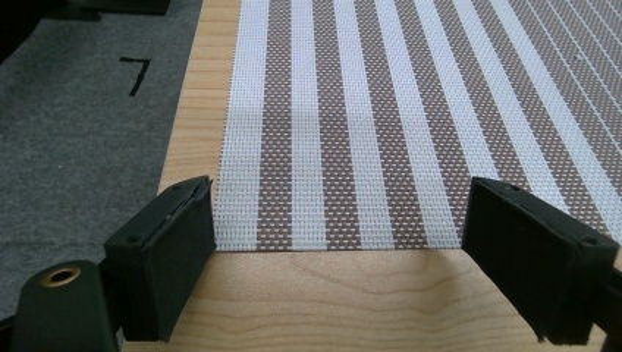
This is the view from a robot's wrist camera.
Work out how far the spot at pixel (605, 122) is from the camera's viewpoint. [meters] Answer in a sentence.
The spot at pixel (605, 122) appears at a camera distance of 0.140m.
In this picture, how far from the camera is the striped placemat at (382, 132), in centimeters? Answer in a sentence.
In this image, the depth of the striped placemat at (382, 132) is roughly 13.0cm.
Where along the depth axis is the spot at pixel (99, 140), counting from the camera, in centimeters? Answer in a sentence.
The z-distance from the camera to the spot at pixel (99, 140) is 87.8cm.
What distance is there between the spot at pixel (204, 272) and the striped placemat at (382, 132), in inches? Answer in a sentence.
The spot at pixel (204, 272) and the striped placemat at (382, 132) are 3.3in apart.
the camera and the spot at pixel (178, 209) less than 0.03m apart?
nope
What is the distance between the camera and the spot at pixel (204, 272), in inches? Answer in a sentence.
The spot at pixel (204, 272) appears at a camera distance of 3.9in.
